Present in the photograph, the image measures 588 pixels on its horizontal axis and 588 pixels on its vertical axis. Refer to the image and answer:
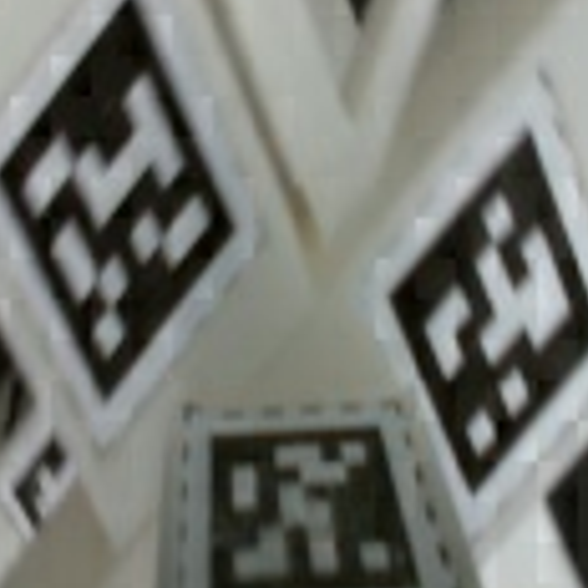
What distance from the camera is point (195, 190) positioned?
0.097m

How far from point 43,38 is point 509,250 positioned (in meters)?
0.059

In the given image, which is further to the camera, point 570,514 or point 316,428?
point 570,514

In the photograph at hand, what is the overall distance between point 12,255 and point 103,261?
0.011 metres

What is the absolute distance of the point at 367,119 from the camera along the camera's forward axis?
107mm

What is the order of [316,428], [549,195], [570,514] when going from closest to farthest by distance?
[316,428]
[549,195]
[570,514]

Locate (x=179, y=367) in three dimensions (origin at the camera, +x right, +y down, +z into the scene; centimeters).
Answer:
(-1.4, 0.5, 10.0)

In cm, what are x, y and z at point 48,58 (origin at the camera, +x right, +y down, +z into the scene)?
(-2.8, -1.5, 9.1)

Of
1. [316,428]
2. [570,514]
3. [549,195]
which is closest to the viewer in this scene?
[316,428]

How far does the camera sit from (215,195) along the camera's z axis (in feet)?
0.319

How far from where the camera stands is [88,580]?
0.349 ft

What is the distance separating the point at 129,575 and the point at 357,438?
0.037m

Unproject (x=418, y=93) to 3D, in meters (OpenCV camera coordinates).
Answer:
(0.017, -0.016, 0.112)

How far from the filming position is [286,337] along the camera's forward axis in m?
0.101

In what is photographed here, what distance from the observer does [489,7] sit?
0.369 ft

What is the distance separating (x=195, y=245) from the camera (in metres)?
0.098

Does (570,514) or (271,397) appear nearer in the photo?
(271,397)

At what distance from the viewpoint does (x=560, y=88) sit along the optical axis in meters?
0.100

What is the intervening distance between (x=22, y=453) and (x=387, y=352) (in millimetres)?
102

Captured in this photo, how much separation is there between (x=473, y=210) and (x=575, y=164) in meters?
0.013

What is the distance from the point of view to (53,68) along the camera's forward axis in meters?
0.092

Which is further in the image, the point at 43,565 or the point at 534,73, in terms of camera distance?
the point at 43,565

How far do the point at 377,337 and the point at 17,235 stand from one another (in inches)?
1.77
